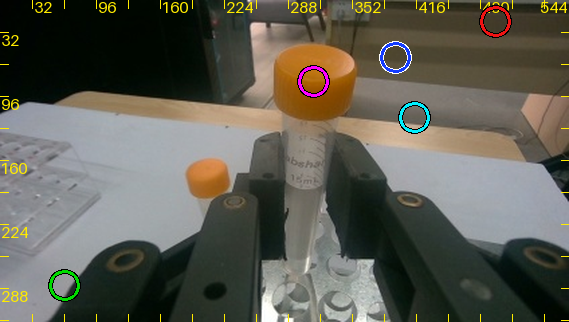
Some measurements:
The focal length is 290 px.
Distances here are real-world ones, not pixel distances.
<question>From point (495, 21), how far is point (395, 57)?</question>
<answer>0.392 meters</answer>
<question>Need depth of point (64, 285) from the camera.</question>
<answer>0.237 meters</answer>
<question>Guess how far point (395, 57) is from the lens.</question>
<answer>1.369 meters</answer>
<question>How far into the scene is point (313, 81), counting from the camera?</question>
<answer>0.059 meters</answer>
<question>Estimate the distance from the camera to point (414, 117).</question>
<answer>1.784 meters</answer>
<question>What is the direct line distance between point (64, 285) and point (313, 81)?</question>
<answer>0.283 meters</answer>
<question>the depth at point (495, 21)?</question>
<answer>1.157 meters</answer>
